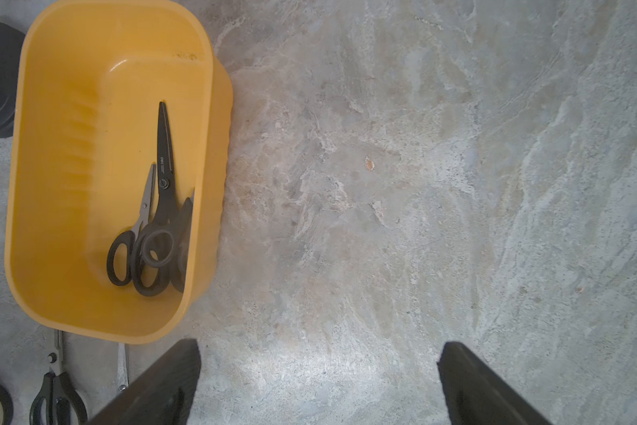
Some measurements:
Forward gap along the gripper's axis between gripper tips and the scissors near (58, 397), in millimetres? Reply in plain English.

Looking down the gripper's axis, the fingertips are behind the scissors near (58, 397) by 105 mm.

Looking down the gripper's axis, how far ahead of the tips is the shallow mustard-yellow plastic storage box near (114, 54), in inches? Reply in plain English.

In the gripper's forward direction, the gap from the tips to the shallow mustard-yellow plastic storage box near (114, 54) measures 9.3 in.

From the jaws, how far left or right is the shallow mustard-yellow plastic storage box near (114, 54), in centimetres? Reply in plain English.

Compared with the fingertips, the shallow mustard-yellow plastic storage box near (114, 54) sits off to the side by 20.4 cm to the left.

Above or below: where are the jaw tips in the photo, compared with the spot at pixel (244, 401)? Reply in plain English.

In the photo, the jaw tips are above the spot at pixel (244, 401).

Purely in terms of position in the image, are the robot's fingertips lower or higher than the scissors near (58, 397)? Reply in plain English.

In the image, the robot's fingertips appear higher than the scissors near (58, 397).

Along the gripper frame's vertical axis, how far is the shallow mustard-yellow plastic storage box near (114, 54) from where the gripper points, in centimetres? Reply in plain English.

The gripper's vertical error to the shallow mustard-yellow plastic storage box near (114, 54), expressed in its own frame, is 8.7 cm up.

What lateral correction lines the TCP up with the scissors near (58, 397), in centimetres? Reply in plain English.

Compared with the fingertips, the scissors near (58, 397) sits off to the side by 28.0 cm to the left.

